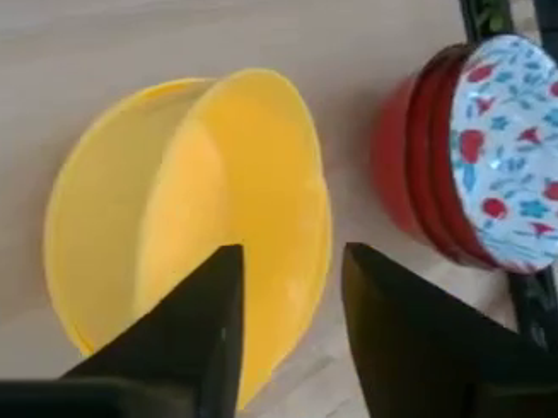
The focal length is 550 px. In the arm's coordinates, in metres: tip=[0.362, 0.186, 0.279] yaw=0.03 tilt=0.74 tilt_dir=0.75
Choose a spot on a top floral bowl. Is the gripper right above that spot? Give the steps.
Top floral bowl: pixel (514, 125)
Going straight down, the gripper lands at: (81, 255)
Error right in the picture ≈ 0.234 m
Error up in the picture ≈ 0.071 m
Picture right, in the arm's axes = (cos(yaw), sin(yaw)) = (cos(0.03), sin(0.03)) = (1.000, 0.030)
Picture up, in the arm's axes = (-sin(yaw), cos(yaw)) = (-0.030, 1.000)
Move = error right × picture right + error up × picture up = 0.234 × (1.000, 0.030) + 0.071 × (-0.030, 1.000) = (0.232, 0.078) m
New position = tip + move = (0.362, 0.186) + (0.232, 0.078) = (0.594, 0.264) m
Length of the move = √(0.232² + 0.078²) = 0.245 m
Lined up (within 0.02 m)? 0.245 ≥ 0.02, so no
